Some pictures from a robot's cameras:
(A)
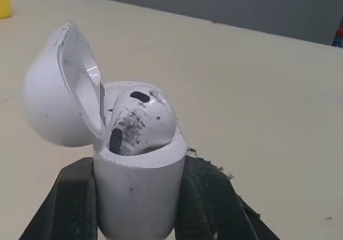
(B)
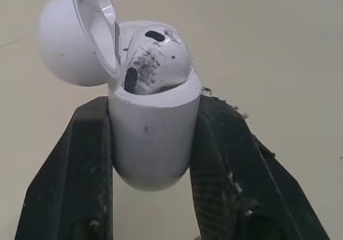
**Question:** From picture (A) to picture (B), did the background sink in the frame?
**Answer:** No

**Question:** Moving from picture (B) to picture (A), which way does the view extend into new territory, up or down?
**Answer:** Up

